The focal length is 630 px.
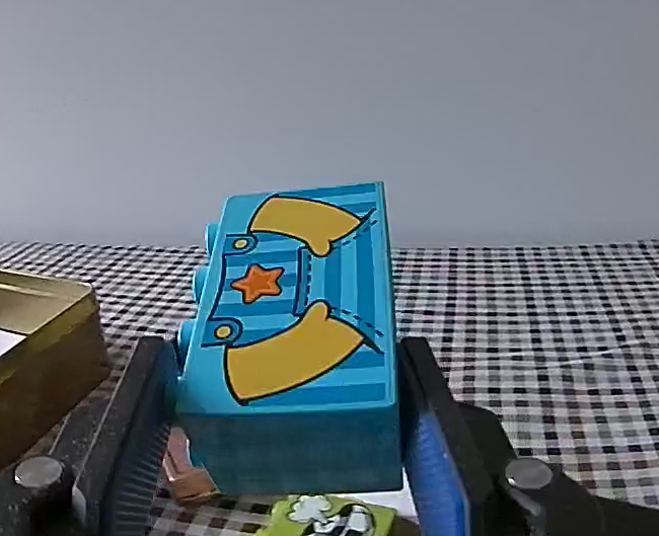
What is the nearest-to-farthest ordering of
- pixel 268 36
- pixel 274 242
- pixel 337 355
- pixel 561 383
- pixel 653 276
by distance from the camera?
pixel 337 355, pixel 274 242, pixel 561 383, pixel 653 276, pixel 268 36

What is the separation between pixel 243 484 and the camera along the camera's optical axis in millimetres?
115

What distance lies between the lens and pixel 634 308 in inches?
15.12

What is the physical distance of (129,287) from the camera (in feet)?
1.484

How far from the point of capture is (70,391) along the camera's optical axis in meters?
0.303

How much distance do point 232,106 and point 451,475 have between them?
454mm

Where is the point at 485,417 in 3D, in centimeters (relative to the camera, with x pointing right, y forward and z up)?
(2.5, 9.6, -2.4)

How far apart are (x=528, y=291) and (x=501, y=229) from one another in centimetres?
9.7

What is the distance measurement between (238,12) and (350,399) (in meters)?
0.437

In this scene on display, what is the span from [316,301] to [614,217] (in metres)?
0.447

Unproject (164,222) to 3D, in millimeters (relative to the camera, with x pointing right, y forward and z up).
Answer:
(-147, 544, 40)

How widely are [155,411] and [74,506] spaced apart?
0.093 feet

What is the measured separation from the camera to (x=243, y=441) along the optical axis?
104mm

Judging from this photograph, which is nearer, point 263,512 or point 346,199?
point 346,199

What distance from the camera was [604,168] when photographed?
1.554ft

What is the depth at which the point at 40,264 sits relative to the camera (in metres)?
0.498

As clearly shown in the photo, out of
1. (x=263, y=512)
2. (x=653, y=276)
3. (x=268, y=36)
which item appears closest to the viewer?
(x=263, y=512)

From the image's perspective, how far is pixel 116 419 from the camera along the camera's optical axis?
0.090 metres

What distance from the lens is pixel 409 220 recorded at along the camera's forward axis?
51.2cm

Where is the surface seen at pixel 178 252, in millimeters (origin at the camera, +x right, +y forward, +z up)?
(-127, 519, 12)

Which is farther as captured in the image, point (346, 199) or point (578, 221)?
point (578, 221)

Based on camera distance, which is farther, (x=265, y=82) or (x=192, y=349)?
(x=265, y=82)

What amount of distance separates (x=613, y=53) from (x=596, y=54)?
0.60 inches
